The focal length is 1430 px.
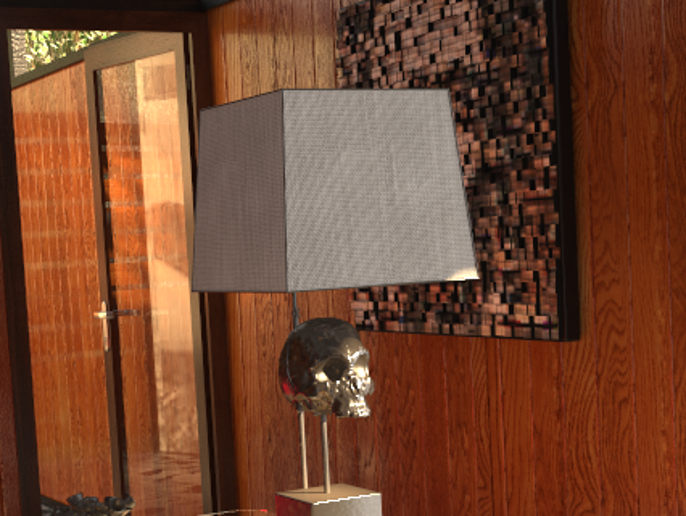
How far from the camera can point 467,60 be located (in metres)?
3.38

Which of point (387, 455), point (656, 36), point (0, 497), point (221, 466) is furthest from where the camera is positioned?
point (221, 466)

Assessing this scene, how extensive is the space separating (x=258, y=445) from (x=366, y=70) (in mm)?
1420

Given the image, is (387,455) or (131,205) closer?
(387,455)

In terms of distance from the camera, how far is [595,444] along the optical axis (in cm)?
316

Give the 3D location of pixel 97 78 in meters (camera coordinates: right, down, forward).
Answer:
(-0.90, -0.65, 5.25)

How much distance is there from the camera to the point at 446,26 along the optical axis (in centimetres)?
349

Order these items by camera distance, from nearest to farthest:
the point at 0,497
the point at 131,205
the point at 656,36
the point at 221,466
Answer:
the point at 656,36 → the point at 0,497 → the point at 221,466 → the point at 131,205

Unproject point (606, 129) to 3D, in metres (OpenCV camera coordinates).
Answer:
(0.56, -0.27, 3.08)

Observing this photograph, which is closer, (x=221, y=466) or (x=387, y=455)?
(x=387, y=455)

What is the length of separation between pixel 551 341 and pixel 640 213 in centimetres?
37

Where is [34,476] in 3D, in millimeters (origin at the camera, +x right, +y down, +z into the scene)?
(-972, 687, 4433)

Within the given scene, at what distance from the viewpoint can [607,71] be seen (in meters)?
3.07

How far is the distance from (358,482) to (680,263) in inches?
57.7

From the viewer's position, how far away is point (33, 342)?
21.7 ft

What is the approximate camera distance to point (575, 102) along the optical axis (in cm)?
317

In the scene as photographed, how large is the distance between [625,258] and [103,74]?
2694 mm

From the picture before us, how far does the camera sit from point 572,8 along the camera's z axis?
3.16 meters

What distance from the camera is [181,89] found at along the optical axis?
4.82 meters

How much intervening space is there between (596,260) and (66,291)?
3496 millimetres

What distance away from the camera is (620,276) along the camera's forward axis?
306 cm

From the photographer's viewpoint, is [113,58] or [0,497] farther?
[113,58]

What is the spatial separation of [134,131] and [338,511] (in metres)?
3.16
